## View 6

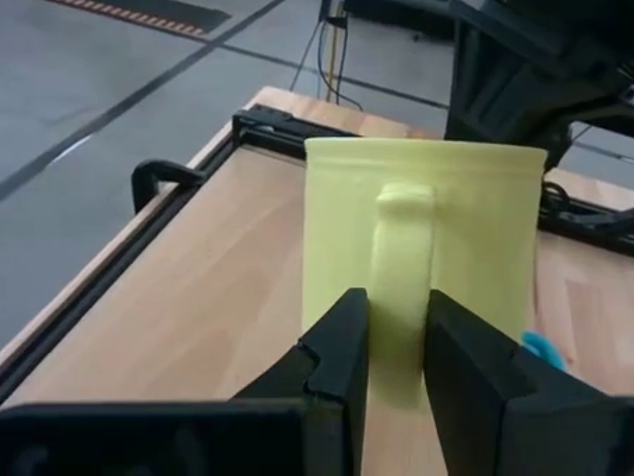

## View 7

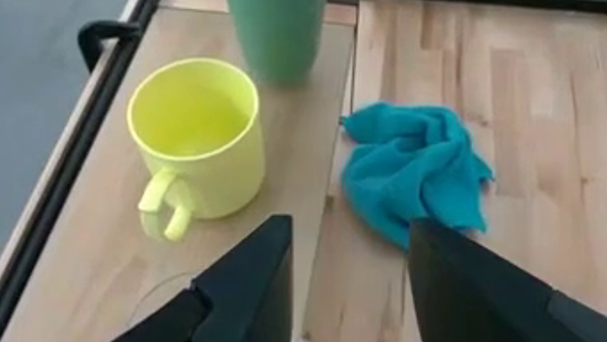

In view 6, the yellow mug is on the right.
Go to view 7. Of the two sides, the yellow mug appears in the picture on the left.
